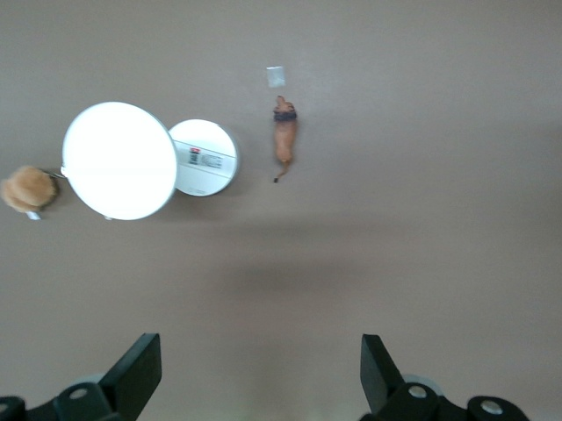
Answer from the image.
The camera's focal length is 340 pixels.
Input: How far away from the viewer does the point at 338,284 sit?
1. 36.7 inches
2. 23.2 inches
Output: 2.
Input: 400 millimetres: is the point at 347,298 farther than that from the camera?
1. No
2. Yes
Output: 2.
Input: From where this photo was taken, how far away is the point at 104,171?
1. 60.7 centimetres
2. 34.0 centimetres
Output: 2.
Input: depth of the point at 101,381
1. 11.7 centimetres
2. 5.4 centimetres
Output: 1.
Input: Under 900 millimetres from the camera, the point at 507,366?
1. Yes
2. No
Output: 1.
